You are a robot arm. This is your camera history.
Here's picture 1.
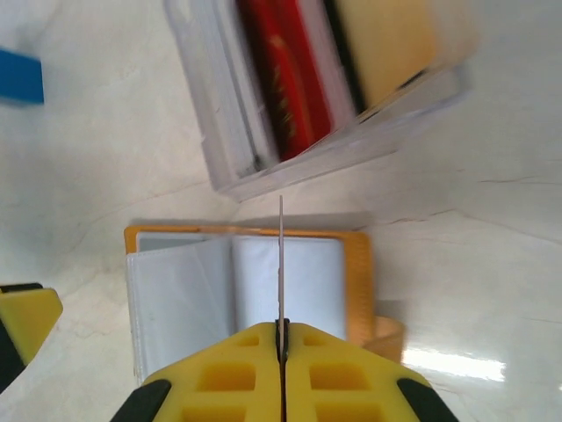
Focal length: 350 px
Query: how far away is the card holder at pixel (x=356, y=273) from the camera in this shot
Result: Close to 6.5 in.
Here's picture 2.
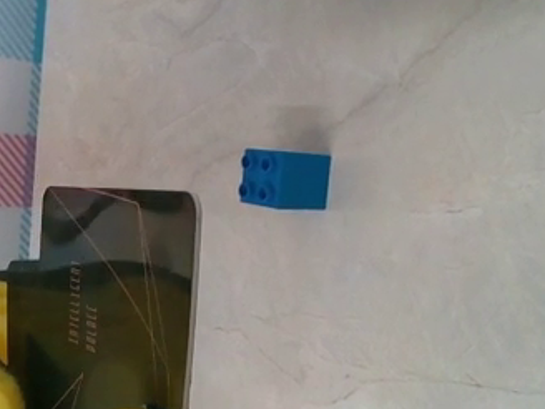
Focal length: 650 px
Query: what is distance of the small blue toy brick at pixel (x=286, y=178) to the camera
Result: Somewhere near 14.2 in.
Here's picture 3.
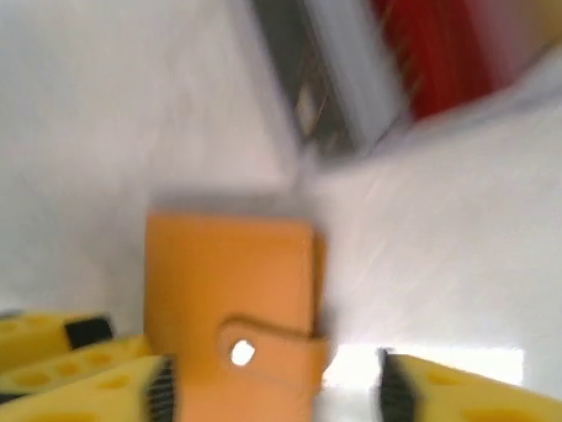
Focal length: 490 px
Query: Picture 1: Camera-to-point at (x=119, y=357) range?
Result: I'd say 9.7 in.
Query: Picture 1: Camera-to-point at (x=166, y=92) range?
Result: Somewhere near 8.3 in.
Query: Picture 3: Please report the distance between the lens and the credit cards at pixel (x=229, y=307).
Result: Depth: 7.7 in.
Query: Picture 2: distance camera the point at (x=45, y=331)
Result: 4.4 in from the camera.
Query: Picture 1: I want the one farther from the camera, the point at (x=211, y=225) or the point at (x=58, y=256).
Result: The point at (x=58, y=256) is the more distant one.
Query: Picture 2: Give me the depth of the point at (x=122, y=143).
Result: 21.9 in from the camera.
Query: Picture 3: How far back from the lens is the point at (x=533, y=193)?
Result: Estimated at 6.9 in.
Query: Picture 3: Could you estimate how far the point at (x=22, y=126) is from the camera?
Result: Roughly 9.0 in.
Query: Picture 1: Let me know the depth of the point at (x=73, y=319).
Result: 10.3 in from the camera.
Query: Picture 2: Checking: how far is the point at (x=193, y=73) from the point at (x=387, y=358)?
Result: I'd say 9.8 in.
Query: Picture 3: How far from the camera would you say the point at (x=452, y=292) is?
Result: The point at (x=452, y=292) sits about 7.4 in away.
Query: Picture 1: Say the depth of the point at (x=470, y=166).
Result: Estimated at 6.0 in.
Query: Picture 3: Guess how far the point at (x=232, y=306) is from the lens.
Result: Close to 7.6 in.
